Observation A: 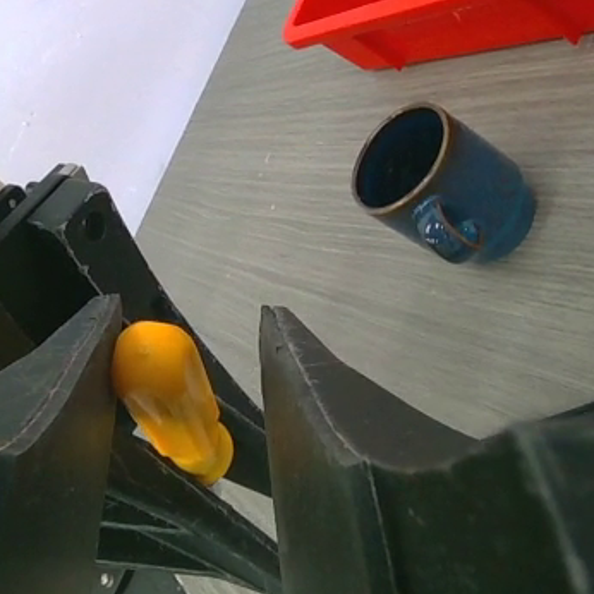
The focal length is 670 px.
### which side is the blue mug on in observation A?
Right.

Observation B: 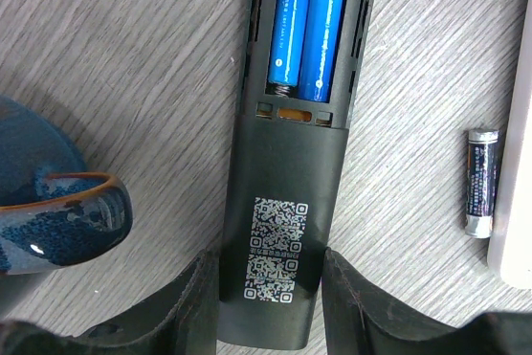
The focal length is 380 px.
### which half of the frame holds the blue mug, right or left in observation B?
Left.

